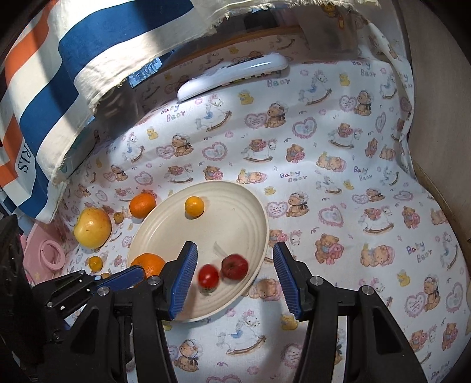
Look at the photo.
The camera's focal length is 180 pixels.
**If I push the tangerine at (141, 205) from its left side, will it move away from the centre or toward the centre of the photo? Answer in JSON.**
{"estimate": "toward the centre"}

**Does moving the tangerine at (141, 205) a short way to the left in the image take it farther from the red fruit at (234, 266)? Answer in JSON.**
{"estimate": "yes"}

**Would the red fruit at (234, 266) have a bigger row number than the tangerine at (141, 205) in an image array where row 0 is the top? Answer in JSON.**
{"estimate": "yes"}

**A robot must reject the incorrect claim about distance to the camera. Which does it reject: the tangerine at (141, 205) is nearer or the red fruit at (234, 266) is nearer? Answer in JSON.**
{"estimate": "the tangerine is nearer"}

